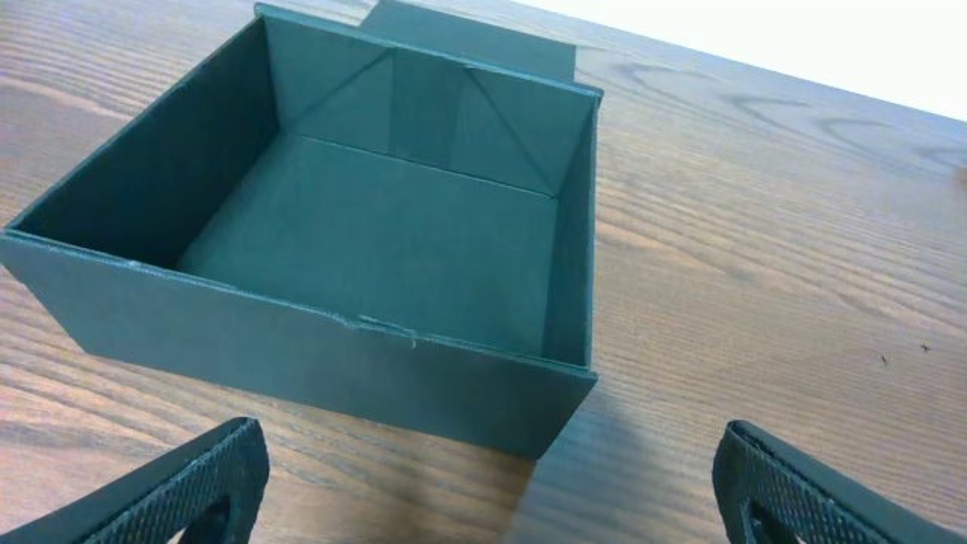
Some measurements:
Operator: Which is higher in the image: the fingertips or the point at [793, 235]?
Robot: The point at [793, 235].
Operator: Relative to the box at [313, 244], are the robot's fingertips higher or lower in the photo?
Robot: Lower.
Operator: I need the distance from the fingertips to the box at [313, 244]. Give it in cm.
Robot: About 20.8 centimeters.
